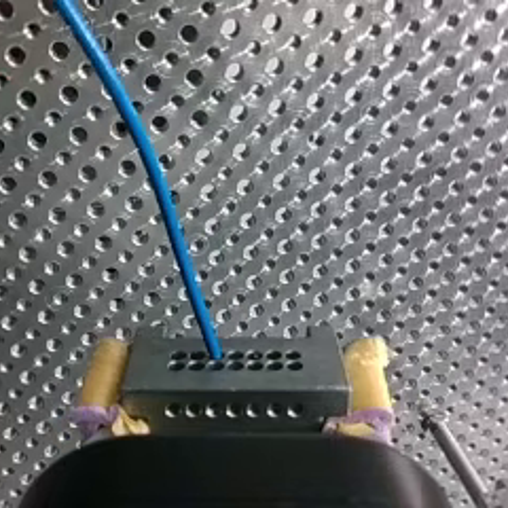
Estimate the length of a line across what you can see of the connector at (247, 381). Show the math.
Physical size ≈ 4.2 cm
Edge pixels: (119, 381), (346, 381)
Size in pixels = 346 - 119 = 227 px
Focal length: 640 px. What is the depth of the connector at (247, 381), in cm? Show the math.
Depth = focal length * physical size / size in pixels = 640 * 4.2 / 227 = 11.8 cm
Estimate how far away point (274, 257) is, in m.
0.365
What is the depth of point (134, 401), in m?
0.117
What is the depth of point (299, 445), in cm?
8.2
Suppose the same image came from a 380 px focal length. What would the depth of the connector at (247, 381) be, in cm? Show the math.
Depth = focal length * physical size / size in pixels = 380 * 4.2 / 227 = 7.0 cm
